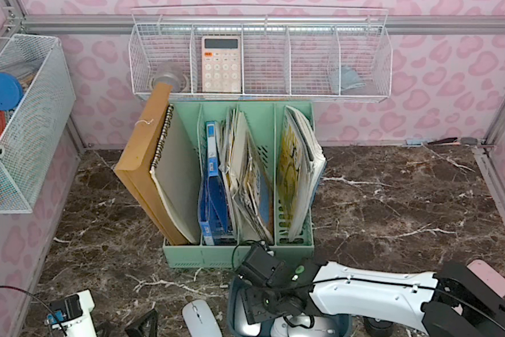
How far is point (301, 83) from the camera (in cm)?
113.5
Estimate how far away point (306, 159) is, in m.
0.845
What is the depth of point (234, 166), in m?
0.861
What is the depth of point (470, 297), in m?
0.496
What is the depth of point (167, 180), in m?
0.842
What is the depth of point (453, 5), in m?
0.961
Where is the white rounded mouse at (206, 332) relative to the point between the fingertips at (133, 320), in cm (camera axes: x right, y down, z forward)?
9.2, 8.7, 18.8
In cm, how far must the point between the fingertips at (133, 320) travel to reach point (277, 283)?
23.8
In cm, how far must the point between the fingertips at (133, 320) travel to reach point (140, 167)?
25.1
